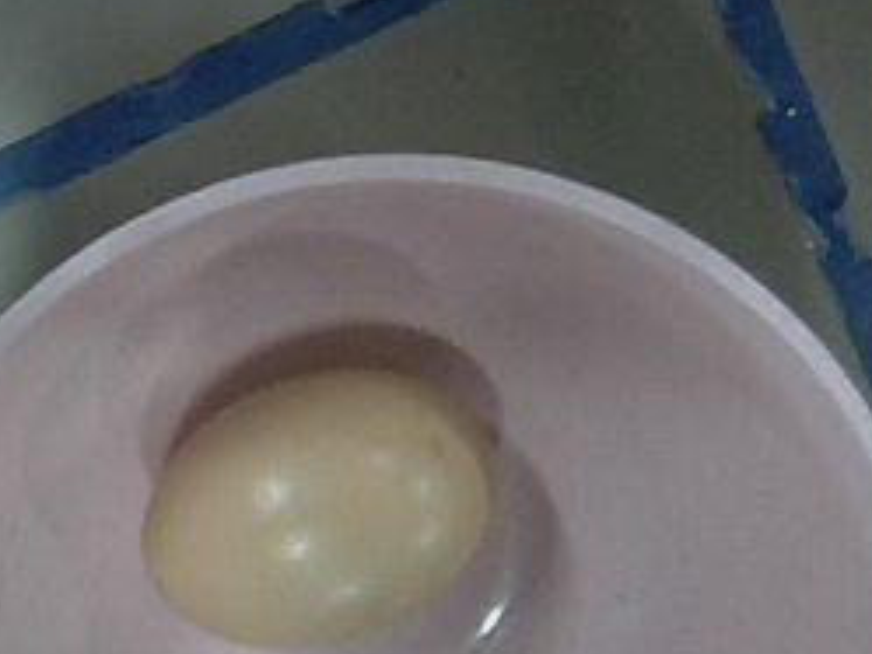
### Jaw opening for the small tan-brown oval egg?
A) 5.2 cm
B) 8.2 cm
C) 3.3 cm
A

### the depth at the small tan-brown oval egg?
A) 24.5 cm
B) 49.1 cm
A

